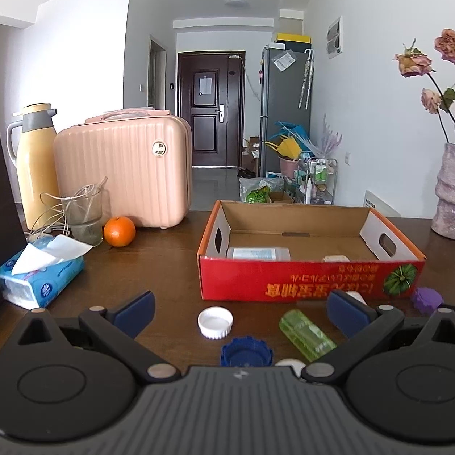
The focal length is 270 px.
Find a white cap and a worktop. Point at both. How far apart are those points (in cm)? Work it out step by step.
White cap: pixel (215, 322), depth ~ 30.5 cm
Worktop: pixel (170, 270), depth ~ 43.1 cm
Difference in the image plane ~ 9.5 cm
Depth difference = 43.1 - 30.5 = 12.6 cm
Distance = sqrt(difference in the image plane**2 + depth difference**2) = sqrt(9.5**2 + 12.6**2) = 15.8 cm
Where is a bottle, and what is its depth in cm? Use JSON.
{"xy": [258, 254], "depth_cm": 35.2}
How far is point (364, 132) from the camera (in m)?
1.549
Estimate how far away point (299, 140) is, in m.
2.501
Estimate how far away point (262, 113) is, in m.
2.901
